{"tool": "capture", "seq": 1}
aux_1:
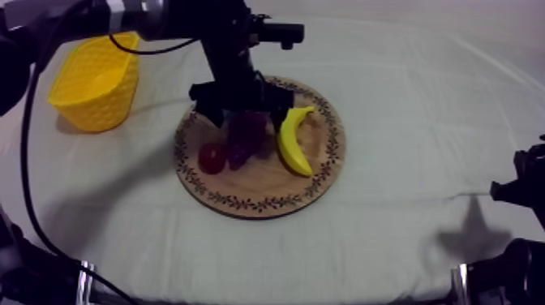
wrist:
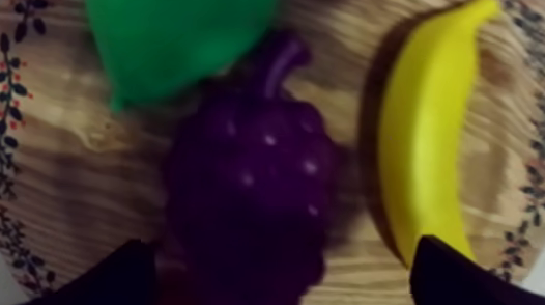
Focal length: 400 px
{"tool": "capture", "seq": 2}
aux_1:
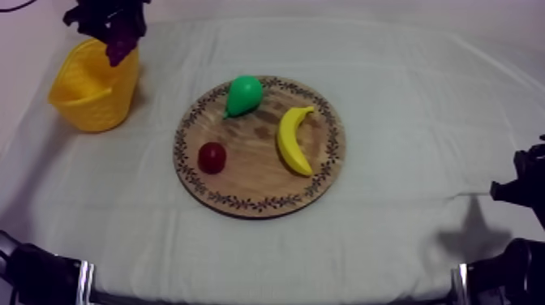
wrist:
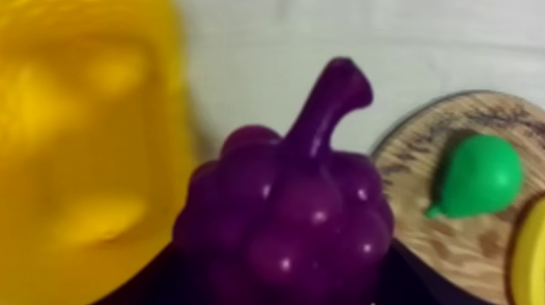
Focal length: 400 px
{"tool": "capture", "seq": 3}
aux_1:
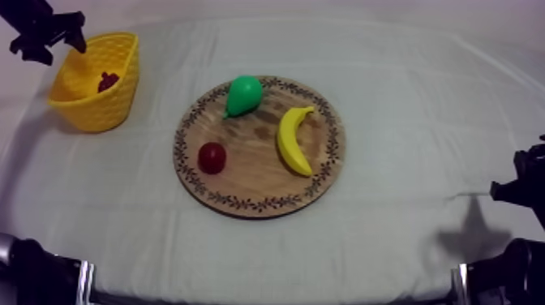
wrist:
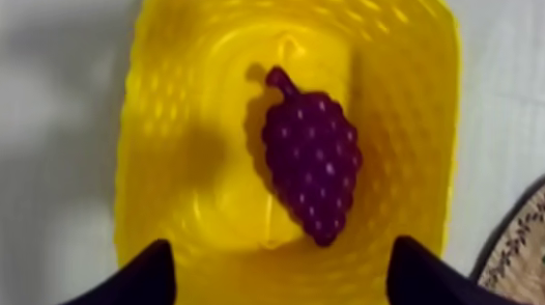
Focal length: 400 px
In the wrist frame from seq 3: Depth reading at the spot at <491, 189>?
Measured from the camera, the spot at <491, 189> is 336 millimetres away.
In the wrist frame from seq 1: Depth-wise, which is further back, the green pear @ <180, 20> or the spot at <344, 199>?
Depth comparison of the green pear @ <180, 20> and the spot at <344, 199>: the farther is the spot at <344, 199>.
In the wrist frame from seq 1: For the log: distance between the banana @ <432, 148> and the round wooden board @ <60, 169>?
The estimated distance from the round wooden board @ <60, 169> to the banana @ <432, 148> is 166 millimetres.
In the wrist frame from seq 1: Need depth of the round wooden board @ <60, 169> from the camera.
The estimated depth of the round wooden board @ <60, 169> from the camera is 172 millimetres.
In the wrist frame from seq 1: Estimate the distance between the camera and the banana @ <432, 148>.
From the lens, the banana @ <432, 148> is about 149 millimetres away.
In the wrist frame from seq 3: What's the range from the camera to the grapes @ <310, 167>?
The distance between the camera and the grapes @ <310, 167> comes out to 266 millimetres.
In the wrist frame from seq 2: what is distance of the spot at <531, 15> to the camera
Measured from the camera, the spot at <531, 15> is 349 millimetres away.
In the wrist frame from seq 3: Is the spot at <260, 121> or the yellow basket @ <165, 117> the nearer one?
Comparing how far the spot at <260, 121> and the yellow basket @ <165, 117> are from the camera, the nearer is the yellow basket @ <165, 117>.
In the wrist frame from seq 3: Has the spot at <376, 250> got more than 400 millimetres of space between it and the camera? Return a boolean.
false
